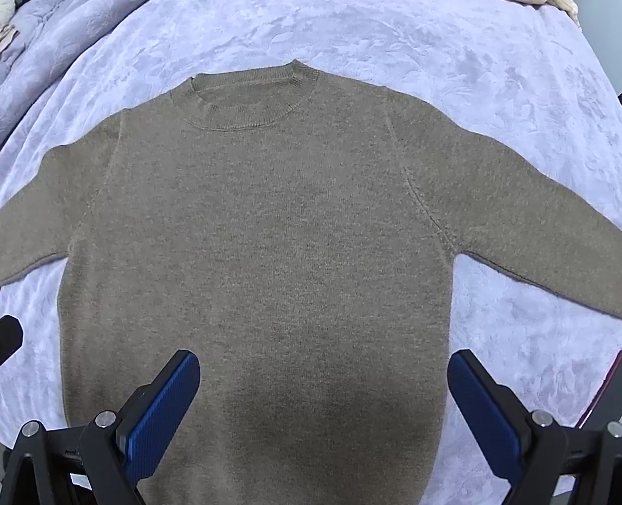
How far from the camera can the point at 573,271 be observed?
9.69 inches

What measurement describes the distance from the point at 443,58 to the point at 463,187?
19.0 cm

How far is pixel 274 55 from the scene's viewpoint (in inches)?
12.82

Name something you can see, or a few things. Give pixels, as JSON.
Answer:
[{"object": "dark phone", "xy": [613, 388]}]

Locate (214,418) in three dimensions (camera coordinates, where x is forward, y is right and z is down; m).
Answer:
(0.235, -0.086, 0.145)

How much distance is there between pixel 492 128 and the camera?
297mm

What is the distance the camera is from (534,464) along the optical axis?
0.044 m

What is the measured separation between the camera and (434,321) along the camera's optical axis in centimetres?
25.2

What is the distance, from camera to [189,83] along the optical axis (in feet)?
1.068

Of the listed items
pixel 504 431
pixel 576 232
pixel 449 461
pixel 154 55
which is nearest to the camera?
pixel 504 431

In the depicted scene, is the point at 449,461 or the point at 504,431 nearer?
the point at 504,431

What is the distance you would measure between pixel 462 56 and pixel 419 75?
0.086 metres

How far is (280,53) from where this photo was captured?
12.81 inches

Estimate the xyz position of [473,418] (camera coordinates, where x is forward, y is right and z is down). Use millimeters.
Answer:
(80, 53, 54)

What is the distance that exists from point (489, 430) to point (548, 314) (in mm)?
257

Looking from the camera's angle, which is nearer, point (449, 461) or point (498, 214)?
point (449, 461)

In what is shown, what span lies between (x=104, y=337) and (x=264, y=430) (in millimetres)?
190

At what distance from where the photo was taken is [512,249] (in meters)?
0.264
